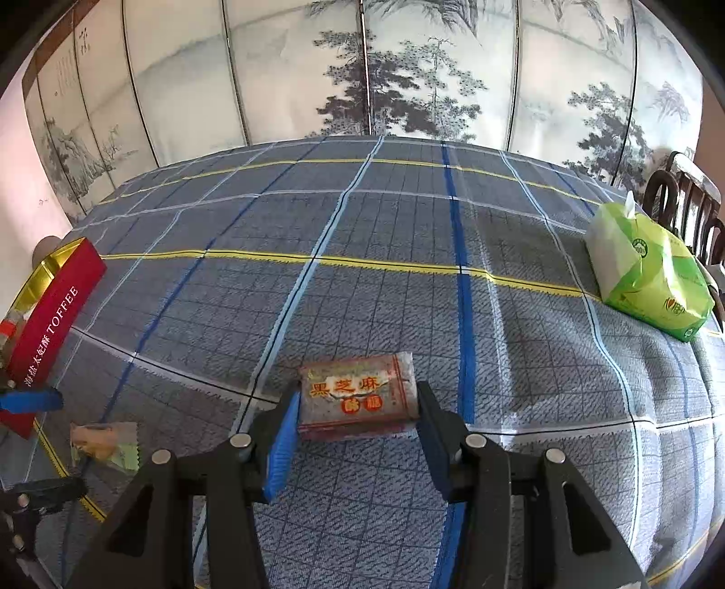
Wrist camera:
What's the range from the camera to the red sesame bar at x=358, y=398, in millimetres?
104
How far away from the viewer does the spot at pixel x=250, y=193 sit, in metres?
0.29
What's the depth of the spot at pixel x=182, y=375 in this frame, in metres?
0.14
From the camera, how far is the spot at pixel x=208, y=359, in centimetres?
14
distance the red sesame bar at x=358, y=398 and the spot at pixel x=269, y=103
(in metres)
1.05
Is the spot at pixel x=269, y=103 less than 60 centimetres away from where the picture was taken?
No
